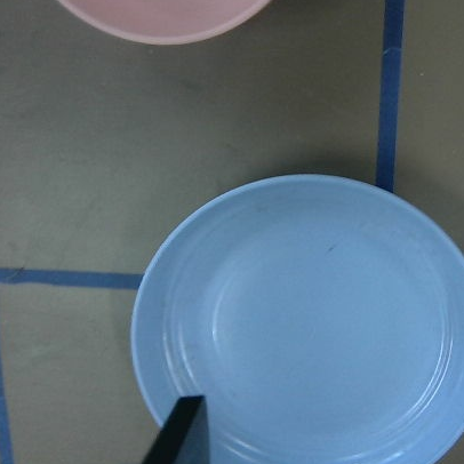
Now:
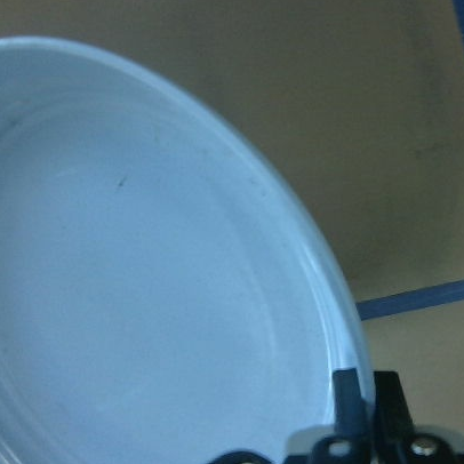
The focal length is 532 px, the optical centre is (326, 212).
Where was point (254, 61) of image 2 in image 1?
out of view
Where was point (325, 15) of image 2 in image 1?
out of view
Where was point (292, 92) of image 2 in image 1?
out of view
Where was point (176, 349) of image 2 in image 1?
out of view
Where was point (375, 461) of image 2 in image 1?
on the gripper
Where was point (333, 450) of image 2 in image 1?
on the gripper
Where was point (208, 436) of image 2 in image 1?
out of view
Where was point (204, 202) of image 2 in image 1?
out of view
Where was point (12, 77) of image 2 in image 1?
out of view
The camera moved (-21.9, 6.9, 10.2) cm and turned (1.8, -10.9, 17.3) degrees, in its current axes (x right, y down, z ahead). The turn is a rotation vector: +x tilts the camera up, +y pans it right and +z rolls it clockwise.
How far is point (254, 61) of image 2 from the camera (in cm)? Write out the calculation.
Match in image 1: out of view, so can't triangulate
Depth: about 24.6 cm
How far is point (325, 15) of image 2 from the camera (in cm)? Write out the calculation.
Match in image 1: out of view, so can't triangulate
Depth: about 23.5 cm
